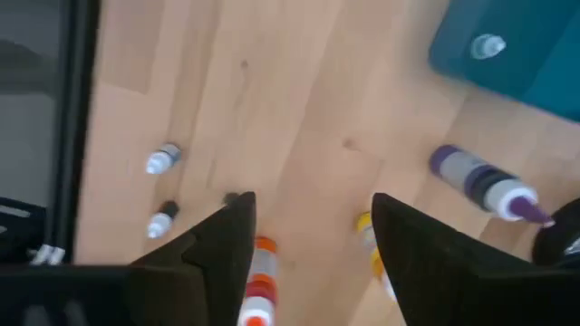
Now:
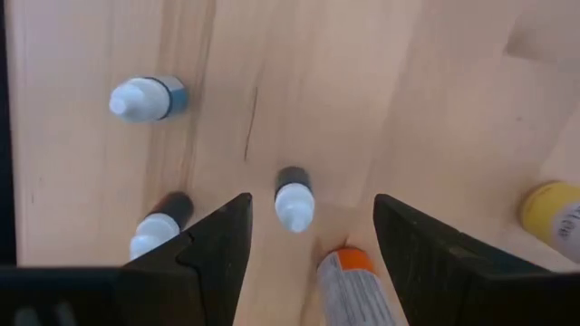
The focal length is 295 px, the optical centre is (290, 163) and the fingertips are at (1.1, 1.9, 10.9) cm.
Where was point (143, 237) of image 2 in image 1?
[153, 226]
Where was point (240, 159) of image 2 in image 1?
[204, 187]
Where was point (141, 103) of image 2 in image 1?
[159, 167]
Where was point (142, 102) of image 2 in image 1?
[160, 167]
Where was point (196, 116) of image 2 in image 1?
[184, 163]
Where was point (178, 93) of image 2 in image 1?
[176, 154]
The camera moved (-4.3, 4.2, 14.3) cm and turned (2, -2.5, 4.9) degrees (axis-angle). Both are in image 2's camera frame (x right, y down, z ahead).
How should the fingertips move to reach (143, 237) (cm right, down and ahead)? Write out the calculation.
Match in image 1: (153, 226)
Lens distortion: small
Without the rotation = (153, 226) rotated by (-2, 2.5, -4.9) degrees = (173, 246)
Disparity in x = 173 - 143 = 30 px
Pixels from centre = 173 - 290 = -117 px
Depth = (focal length * move right - pixels from centre * move ahead) / disparity = (295 * (-4.3) - (-117) * 14.3) / 30 = (-1268.5 - (-1673.1)) / 30 = 404.6 / 30 = 13.5 cm
Right of the camera = (x - centre x) * depth / focal length = (143 - 290) * 13.5 / 295 = -6.7 cm
Down from the camera = (y - centre y) * depth / focal length = (237 - 163) * 13.5 / 295 = 3.4 cm
From the fingertips = (right, down, depth) - fingertips = (-6.7, 3.4, 13.5) - (1.1, 1.9, 10.9) = (-7.8, 1.5, 2.6) cm
Between the fingers? no
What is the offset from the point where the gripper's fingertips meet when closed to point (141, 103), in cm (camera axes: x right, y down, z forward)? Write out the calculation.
Match in image 1: (159, 167)
Lens distortion: small
Without the rotation = (159, 167) rotated by (-2, 2.5, -4.9) degrees = (175, 188)
Disparity in y = 188 - 103 = 85 px
Pixels from centre = 188 - 163 = 25 px
Depth = (focal length * move down - pixels from centre * move ahead) / disparity = (295 * 4.2 - 25 * 14.3) / 85 = (1239 - 357.5) / 85 = 881.5 / 85 = 10.4 cm
Right of the camera = (x - centre x) * depth / focal length = (141 - 290) * 10.4 / 295 = -5.3 cm
Down from the camera = (y - centre y) * depth / focal length = (103 - 163) * 10.4 / 295 = -2.1 cm
From the fingertips = (right, down, depth) - fingertips = (-5.3, -2.1, 10.4) - (1.1, 1.9, 10.9) = (-6.4, -4.0, -0.5) cm
Between the fingers? no
